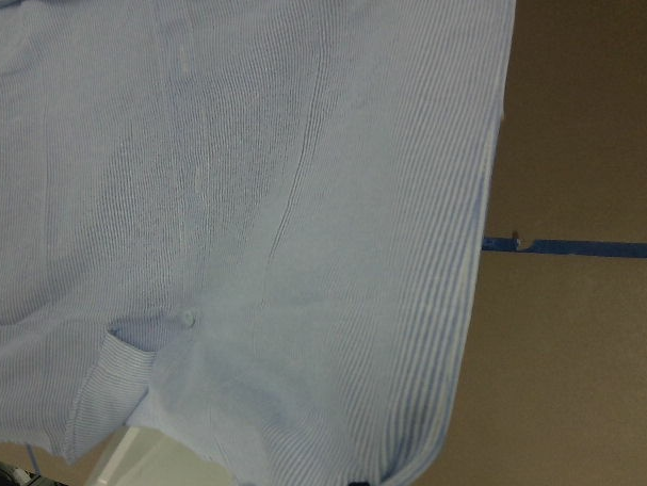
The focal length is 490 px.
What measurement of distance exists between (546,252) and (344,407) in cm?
20.1

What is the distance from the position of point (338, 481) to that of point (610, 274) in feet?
0.790

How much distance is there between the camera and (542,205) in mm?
322

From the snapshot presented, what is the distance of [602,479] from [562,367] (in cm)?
9.8

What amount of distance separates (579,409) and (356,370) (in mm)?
235

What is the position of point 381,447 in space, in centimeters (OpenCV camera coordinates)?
(2.1, 7.4, 17.8)

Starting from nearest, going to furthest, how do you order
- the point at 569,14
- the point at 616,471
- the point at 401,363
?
the point at 401,363
the point at 569,14
the point at 616,471

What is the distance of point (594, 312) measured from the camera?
331mm

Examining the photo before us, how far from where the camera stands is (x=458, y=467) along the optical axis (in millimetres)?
420

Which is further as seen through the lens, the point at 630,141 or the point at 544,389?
the point at 544,389

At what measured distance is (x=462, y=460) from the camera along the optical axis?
1.364 ft

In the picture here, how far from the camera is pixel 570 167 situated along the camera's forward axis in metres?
0.308

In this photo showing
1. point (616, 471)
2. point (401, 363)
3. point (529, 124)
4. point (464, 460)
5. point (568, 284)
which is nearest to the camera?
point (401, 363)

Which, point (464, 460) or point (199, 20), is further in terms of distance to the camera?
point (464, 460)

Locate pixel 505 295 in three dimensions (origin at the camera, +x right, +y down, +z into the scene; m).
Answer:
(0.131, 0.038, 0.352)

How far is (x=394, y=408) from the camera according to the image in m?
0.186

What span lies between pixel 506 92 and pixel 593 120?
2.11 inches

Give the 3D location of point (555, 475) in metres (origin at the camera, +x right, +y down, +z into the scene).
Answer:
(0.183, 0.184, 0.383)

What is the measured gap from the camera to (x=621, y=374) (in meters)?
0.338

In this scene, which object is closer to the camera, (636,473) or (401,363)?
(401,363)

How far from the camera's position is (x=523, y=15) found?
0.949 feet

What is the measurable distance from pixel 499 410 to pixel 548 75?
251 mm

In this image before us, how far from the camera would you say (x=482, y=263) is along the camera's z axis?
351 millimetres
